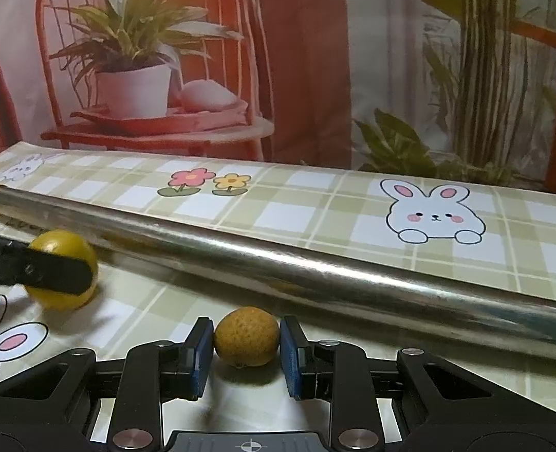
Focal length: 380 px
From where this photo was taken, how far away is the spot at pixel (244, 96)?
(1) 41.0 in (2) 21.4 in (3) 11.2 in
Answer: 2
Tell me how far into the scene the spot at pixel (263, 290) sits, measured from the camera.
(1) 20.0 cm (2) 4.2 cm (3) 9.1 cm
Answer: 1
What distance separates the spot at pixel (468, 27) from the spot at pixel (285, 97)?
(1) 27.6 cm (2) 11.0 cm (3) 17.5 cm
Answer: 1
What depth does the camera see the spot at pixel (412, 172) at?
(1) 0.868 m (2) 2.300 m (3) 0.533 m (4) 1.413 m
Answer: 3
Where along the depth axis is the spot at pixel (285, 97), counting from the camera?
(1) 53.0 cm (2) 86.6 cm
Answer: 1
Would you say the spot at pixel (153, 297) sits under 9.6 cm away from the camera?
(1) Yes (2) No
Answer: 2
